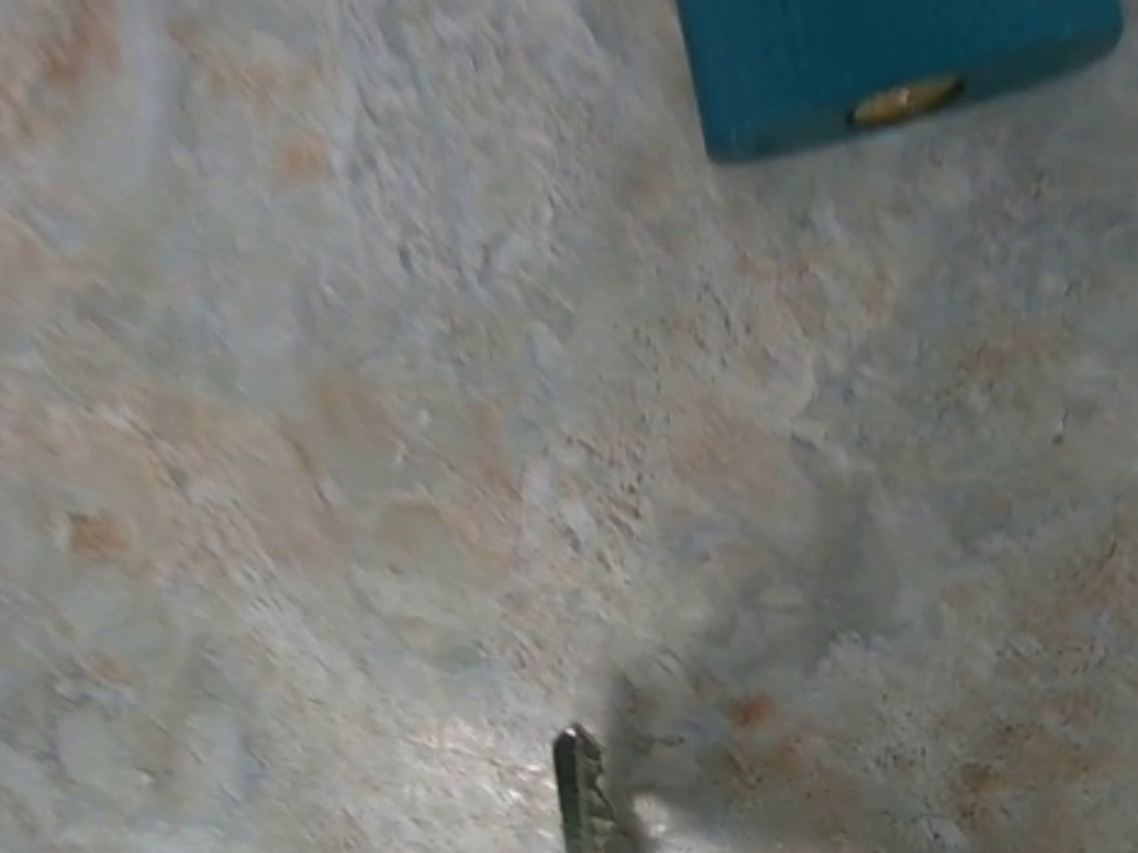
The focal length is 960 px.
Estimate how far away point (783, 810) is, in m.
0.112
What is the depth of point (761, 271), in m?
0.101
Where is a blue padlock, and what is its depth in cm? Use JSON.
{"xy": [802, 67], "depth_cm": 8.5}
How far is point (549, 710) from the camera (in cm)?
11.7
